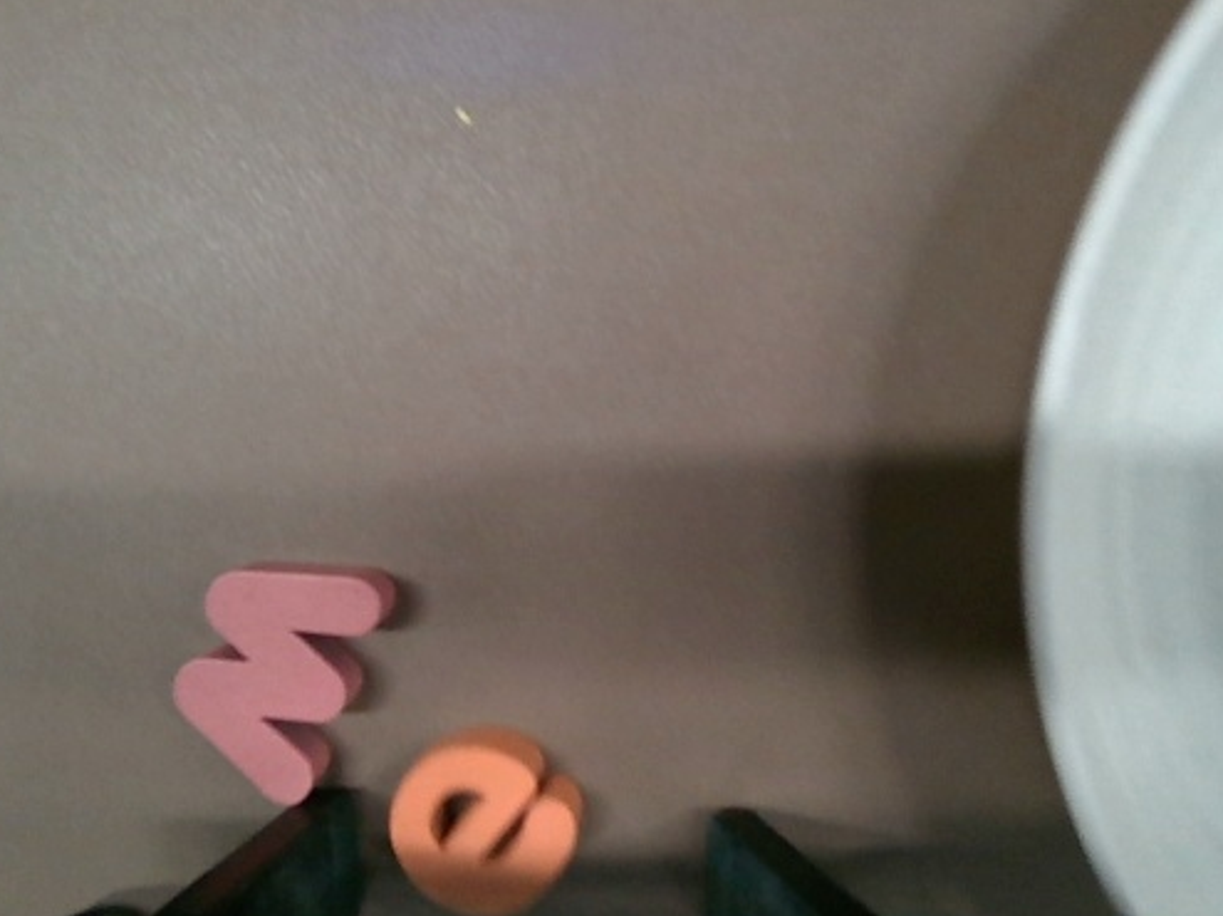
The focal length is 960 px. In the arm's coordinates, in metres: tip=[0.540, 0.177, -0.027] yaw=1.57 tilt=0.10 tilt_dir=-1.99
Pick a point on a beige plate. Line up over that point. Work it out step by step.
Beige plate: pixel (1219, 617)
Spot straight below the gripper: (542, 820)
Offset right in the image ≈ 0.094 m
Offset up in the image ≈ 0.043 m
Image right, in the arm's axes = (cos(yaw), sin(yaw)) = (cos(1.57), sin(1.57)) = (0.001, 1.000)
Image up, in the arm's axes = (-sin(yaw), cos(yaw)) = (-1.000, 0.001)
Move = offset right * image right + offset up * image up = 0.094 * (0.001, 1.000) + 0.043 * (-1.000, 0.001) = (-0.043, 0.094) m
New position = tip + move = (0.540, 0.177) + (-0.043, 0.094) = (0.497, 0.271) m
Distance to move = sqrt((-0.043)^2 + 0.094^2) = 0.103 m
Lined up to begin with (within 0.02 m)? 0.103 >= 0.02, so no
